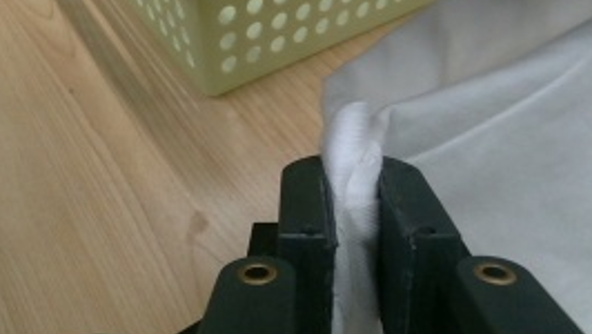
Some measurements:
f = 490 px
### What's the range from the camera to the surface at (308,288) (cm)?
Looks like 7.6 cm.

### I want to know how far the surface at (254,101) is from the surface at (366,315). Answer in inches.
Approximately 7.5 in.

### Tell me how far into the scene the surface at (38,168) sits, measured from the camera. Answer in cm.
23.2 cm.

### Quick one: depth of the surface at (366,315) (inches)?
Close to 3.4 in.

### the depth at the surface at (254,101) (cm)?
26.4 cm or so.

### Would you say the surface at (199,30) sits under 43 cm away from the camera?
Yes

